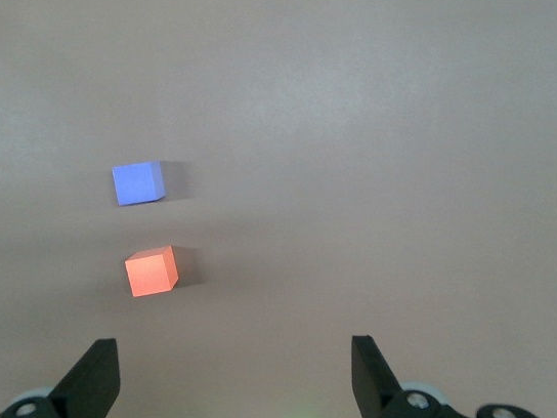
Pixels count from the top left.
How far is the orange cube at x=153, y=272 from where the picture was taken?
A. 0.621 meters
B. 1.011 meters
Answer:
A
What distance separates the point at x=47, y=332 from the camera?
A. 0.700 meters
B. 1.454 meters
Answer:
A
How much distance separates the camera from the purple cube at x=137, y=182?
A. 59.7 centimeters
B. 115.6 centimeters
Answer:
A
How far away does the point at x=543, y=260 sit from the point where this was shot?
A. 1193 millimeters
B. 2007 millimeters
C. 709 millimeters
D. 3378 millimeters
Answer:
C
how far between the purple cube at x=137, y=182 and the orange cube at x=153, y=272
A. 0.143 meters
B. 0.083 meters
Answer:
A
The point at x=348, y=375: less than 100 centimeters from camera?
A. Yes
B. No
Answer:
A
